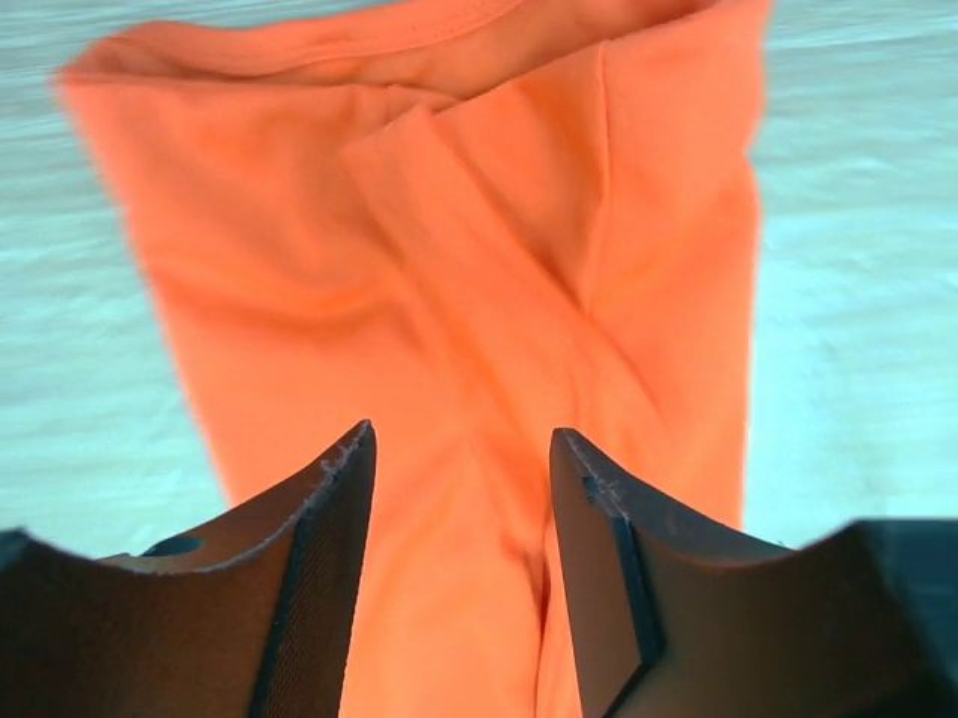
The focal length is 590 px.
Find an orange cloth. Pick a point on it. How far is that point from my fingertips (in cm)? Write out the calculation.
Where the fingertips would meet: at (467, 434), depth ≈ 14.9 cm
Orange cloth: at (457, 223), depth ≈ 22.3 cm
Ahead = object depth - fingertip depth = 22.3 - 14.9 = 7.4 cm
Right of the fingertips ≈ -0.5 cm
Down from the fingertips ≈ -7.1 cm
Distance = √(ahead² + right² + down²) = √(7.4² + (-0.5)² + (-7.1)²) = 10.3 cm
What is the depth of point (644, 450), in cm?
24.9
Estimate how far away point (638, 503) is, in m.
0.092
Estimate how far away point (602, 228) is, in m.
0.222
